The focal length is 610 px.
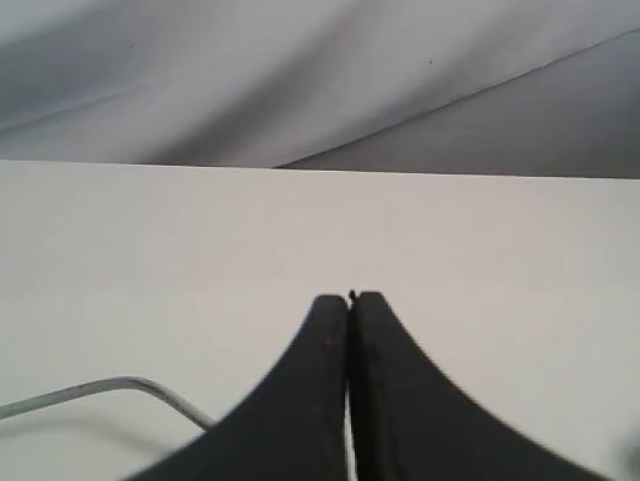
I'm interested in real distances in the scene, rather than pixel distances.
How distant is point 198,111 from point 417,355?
2.767ft

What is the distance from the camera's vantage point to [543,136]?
93.8 cm

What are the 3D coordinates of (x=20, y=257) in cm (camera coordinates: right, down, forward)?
(-24.9, 1.3, 52.7)

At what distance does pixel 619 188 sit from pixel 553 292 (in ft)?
0.797

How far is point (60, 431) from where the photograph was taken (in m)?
0.370

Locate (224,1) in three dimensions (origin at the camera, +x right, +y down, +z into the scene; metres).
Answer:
(-0.129, -0.322, 0.816)

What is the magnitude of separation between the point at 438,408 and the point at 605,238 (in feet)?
1.828

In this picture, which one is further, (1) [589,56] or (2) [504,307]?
(1) [589,56]

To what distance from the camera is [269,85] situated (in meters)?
0.875

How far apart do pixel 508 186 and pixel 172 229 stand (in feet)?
1.180

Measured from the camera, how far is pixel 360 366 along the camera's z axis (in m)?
0.096

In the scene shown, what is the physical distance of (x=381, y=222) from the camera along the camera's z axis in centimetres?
58.9

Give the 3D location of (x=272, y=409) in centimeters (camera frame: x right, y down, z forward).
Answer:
(-0.6, 2.0, 7.7)

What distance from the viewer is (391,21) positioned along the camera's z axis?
0.842 m

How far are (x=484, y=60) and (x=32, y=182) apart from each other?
618 millimetres

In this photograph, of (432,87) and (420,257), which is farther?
(432,87)

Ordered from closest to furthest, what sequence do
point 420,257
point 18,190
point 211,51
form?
point 420,257 → point 18,190 → point 211,51

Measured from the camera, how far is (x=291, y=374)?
8.7cm

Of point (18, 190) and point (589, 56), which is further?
point (589, 56)

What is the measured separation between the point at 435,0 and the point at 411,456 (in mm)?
860

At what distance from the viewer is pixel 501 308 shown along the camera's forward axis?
1.557 ft

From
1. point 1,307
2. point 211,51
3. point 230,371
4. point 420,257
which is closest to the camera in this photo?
point 230,371

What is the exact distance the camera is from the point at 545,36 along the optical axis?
2.831ft
